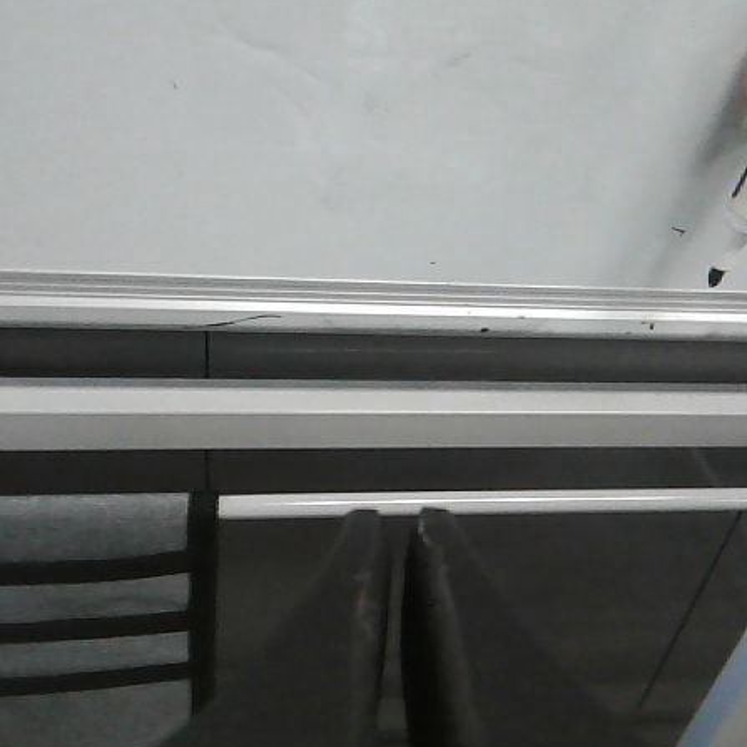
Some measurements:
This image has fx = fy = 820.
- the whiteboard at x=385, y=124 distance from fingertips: 0.161 m.
